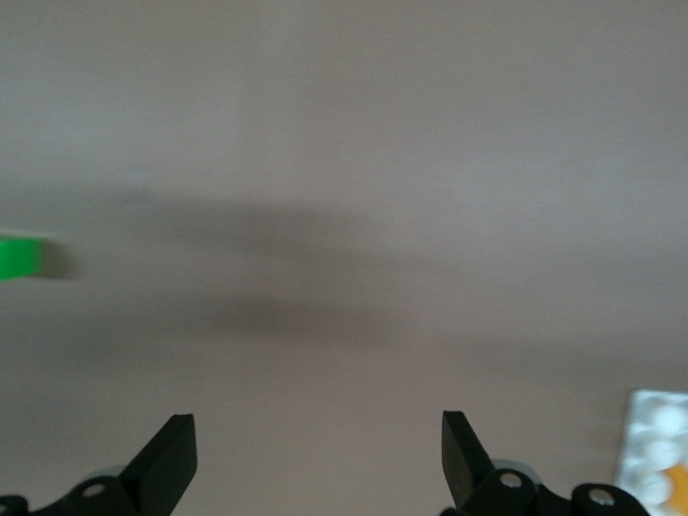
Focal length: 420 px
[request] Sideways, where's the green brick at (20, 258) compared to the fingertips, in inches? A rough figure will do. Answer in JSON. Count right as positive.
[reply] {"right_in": -10}
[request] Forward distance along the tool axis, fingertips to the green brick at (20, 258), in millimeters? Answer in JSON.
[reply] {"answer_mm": 177}
